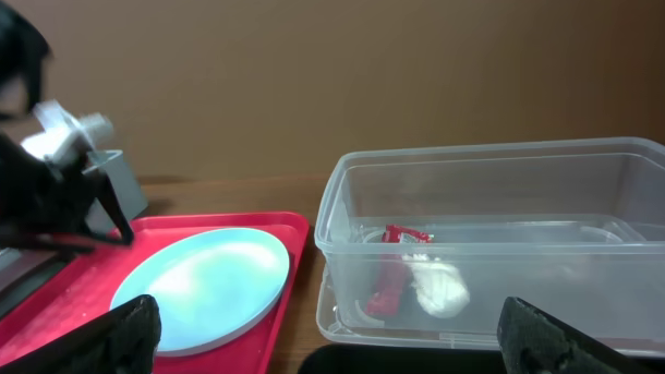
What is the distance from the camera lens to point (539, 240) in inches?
15.13

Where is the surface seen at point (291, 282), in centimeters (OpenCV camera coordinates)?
(-4.2, 9.7, 35.9)

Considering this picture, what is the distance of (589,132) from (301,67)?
46.1 centimetres

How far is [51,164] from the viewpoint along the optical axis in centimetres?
26.3

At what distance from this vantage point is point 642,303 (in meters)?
0.239

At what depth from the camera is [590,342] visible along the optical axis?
2.68 inches

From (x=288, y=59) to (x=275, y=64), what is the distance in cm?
2.3

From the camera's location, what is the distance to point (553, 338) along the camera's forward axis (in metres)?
0.073

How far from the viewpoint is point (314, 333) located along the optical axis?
1.042 feet

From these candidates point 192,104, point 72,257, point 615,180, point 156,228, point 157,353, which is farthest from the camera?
point 192,104

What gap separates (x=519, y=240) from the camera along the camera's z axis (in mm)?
389

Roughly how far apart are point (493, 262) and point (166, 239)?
1.372 feet

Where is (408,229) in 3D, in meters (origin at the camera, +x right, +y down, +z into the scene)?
(0.090, 0.050, 0.421)

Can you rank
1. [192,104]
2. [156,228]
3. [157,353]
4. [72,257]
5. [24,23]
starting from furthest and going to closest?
1. [192,104]
2. [156,228]
3. [72,257]
4. [157,353]
5. [24,23]

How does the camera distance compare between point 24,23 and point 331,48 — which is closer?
point 24,23

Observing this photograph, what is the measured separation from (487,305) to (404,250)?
7.9cm

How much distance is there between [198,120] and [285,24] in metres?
0.226

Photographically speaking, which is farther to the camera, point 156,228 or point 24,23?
point 156,228

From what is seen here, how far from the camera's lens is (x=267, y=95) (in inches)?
22.90

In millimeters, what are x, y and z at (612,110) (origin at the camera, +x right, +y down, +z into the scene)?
(422, -115, 531)

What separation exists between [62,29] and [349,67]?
47.8 cm

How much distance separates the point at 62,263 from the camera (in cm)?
43.9

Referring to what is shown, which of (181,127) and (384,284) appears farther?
(181,127)
